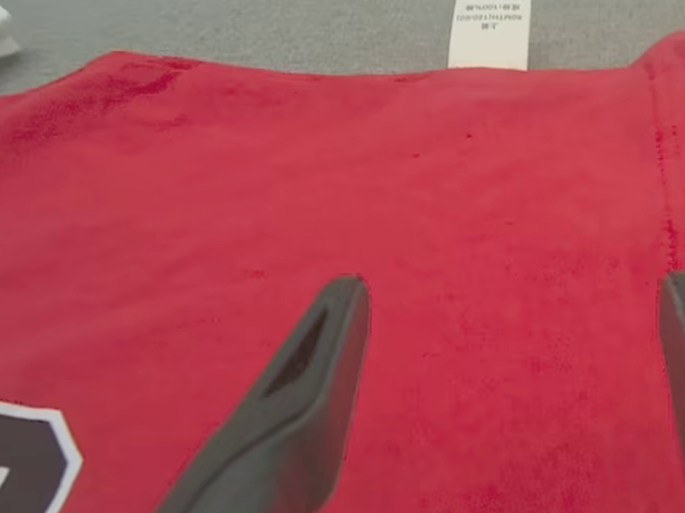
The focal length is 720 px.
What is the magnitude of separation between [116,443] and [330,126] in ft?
0.359

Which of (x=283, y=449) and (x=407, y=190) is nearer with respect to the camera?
(x=283, y=449)

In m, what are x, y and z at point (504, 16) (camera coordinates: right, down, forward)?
(0.051, -0.078, 0.226)

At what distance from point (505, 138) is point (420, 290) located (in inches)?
2.44

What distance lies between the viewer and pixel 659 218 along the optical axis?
16.1cm

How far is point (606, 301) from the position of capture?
0.495ft

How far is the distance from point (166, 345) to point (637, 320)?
0.103 meters

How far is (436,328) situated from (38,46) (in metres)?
0.248

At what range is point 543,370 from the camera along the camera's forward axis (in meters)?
0.144

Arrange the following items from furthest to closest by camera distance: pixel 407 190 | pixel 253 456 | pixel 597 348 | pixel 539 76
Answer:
pixel 539 76 > pixel 407 190 > pixel 597 348 > pixel 253 456

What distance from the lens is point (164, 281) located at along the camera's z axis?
0.613 ft

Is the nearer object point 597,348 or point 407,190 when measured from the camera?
point 597,348

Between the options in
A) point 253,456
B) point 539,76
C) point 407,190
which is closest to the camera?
point 253,456

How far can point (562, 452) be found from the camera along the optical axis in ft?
0.427

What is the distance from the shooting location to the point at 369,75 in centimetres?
23.8

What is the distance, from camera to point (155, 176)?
0.220 meters

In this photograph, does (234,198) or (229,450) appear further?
(234,198)

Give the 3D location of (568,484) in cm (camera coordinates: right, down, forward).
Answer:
(4.0, 4.1, 12.6)

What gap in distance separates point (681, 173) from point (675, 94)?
0.035 meters

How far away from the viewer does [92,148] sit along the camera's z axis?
23.6 cm

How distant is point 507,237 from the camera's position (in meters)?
0.174

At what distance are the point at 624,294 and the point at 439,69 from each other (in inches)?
4.21

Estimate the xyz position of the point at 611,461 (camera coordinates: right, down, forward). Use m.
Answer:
(0.048, 0.038, 0.126)
